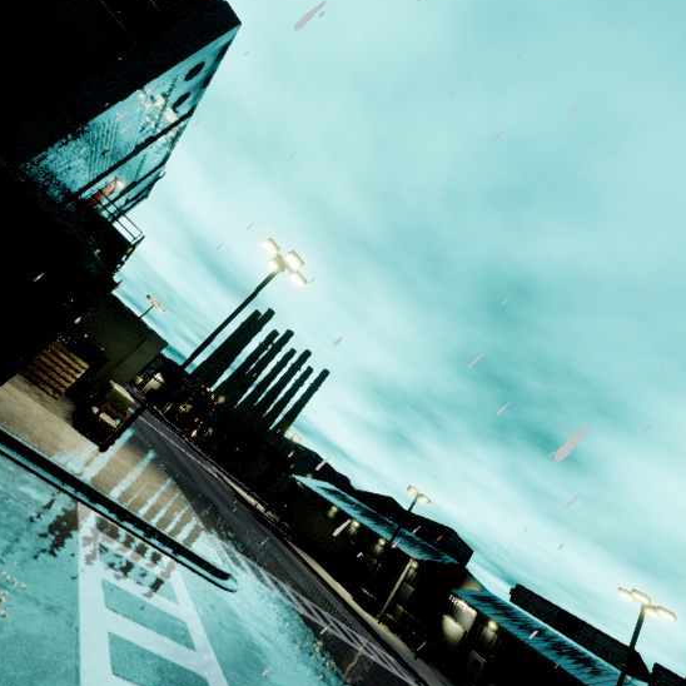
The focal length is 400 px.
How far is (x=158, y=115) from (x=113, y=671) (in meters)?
21.5

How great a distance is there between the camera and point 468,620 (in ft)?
129

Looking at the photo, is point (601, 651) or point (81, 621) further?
point (601, 651)

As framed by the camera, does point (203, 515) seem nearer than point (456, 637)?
Yes

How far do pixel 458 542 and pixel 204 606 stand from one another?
40408mm

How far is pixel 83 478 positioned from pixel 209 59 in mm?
17396

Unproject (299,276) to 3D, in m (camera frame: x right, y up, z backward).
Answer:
(-1.87, 2.86, -17.06)

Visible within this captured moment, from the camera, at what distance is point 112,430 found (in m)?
14.1

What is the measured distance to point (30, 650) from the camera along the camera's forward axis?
13.9 ft

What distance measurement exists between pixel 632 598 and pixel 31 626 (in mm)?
27879

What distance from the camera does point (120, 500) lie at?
1026 cm

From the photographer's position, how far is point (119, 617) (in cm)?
602

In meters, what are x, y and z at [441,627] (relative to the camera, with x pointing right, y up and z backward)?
(9.05, -26.40, -37.36)

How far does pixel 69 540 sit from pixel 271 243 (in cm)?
1210

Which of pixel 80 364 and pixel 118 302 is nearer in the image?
pixel 80 364

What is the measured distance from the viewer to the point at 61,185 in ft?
55.9

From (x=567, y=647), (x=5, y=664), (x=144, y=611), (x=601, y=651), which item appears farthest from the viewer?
(x=601, y=651)

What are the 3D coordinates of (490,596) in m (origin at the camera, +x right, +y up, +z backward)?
(14.25, -24.66, -39.29)

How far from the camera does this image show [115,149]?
720 inches

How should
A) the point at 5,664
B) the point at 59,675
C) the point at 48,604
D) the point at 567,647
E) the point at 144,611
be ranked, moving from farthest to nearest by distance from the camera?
the point at 567,647
the point at 144,611
the point at 48,604
the point at 59,675
the point at 5,664

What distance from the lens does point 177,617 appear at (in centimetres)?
742

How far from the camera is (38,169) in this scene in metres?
13.8

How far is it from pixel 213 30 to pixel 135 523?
1705cm
